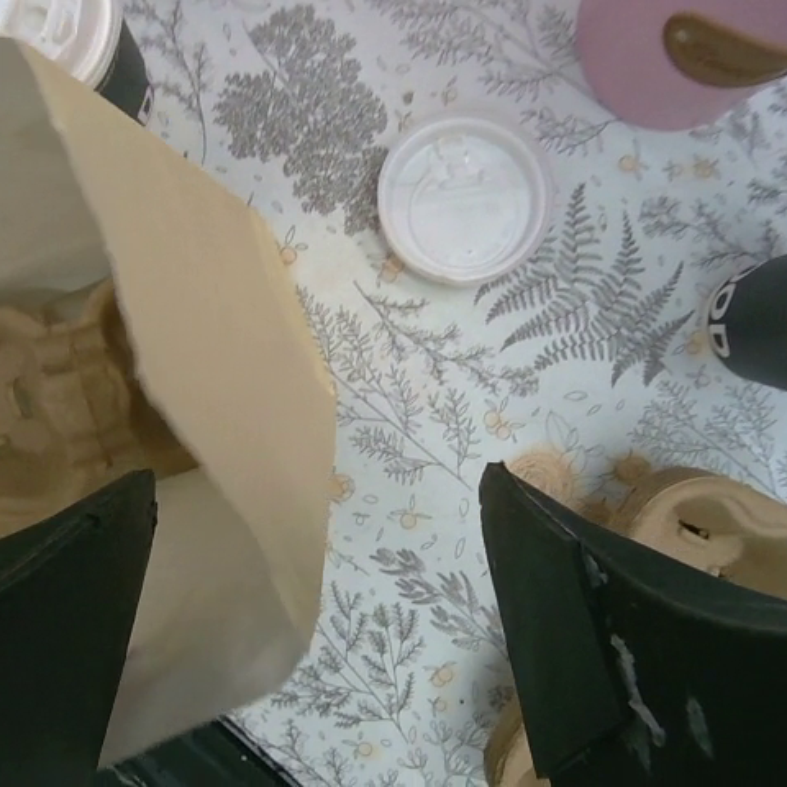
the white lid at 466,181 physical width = 9 cm
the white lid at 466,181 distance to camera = 35 cm
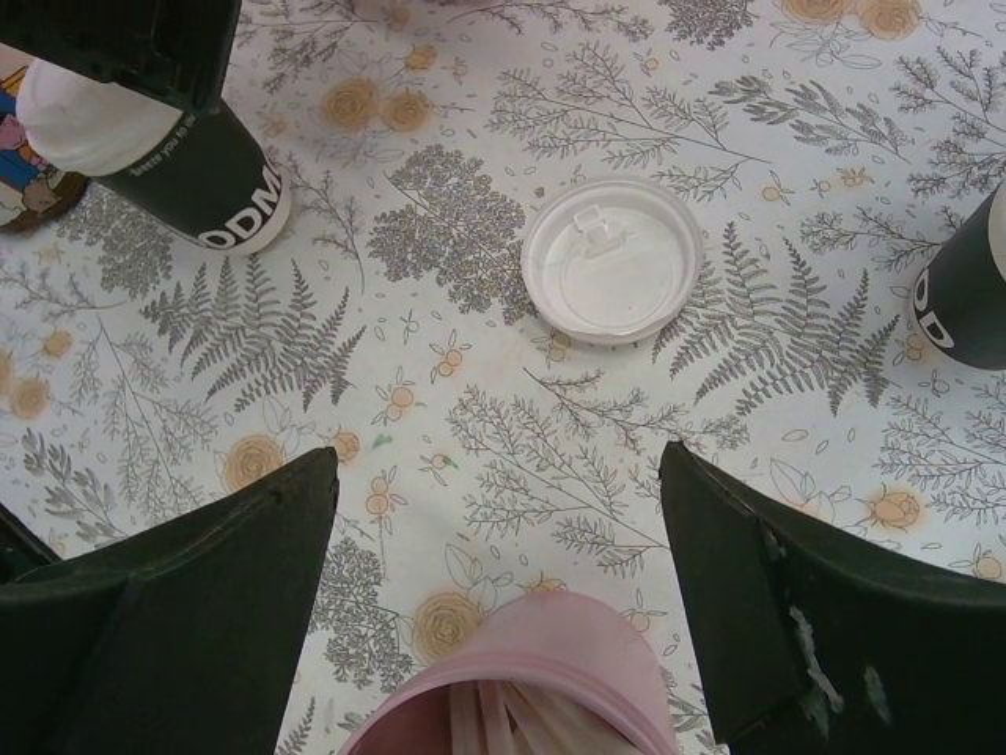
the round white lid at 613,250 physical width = 9 cm
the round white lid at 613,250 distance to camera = 33 cm
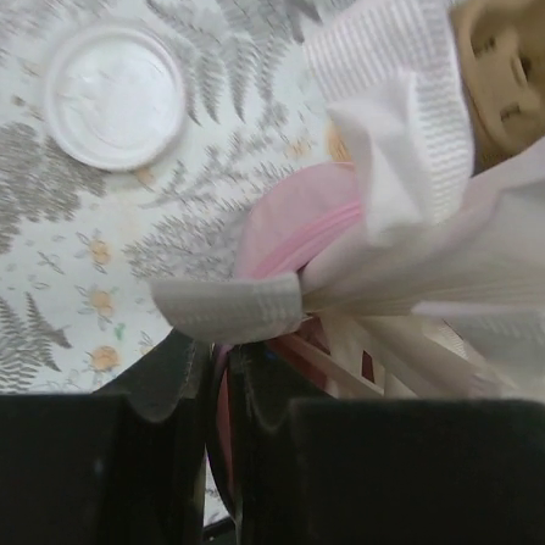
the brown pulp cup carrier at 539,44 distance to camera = 29 cm
